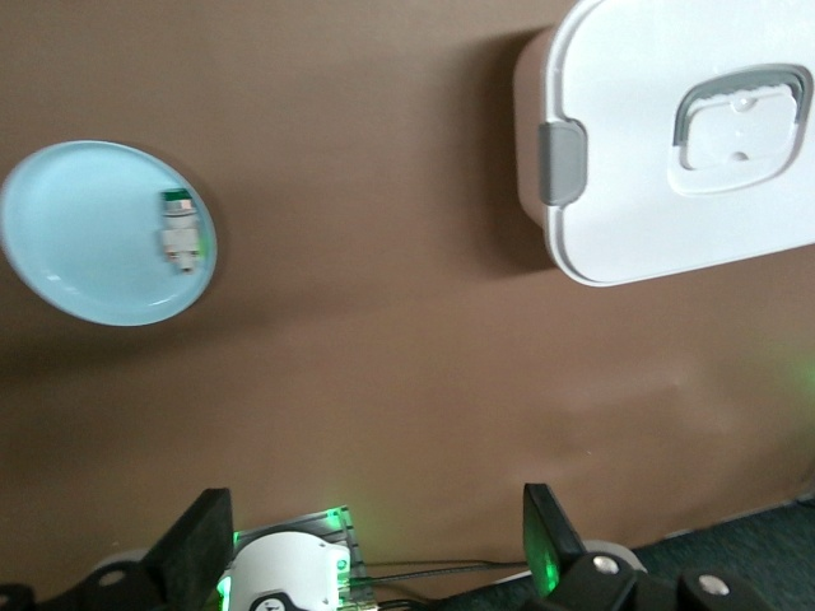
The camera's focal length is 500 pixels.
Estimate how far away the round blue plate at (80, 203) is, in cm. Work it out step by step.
Real size ≈ 18.2 cm
Edges: (108, 143), (108, 323)
Size in the image = 323 - 143 = 180 px
Distance = focal length × real size / size in the image = 500 × 18.2 / 180 = 50.6 cm
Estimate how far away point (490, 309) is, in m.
0.609
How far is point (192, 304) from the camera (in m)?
0.534
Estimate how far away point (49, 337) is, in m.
0.519
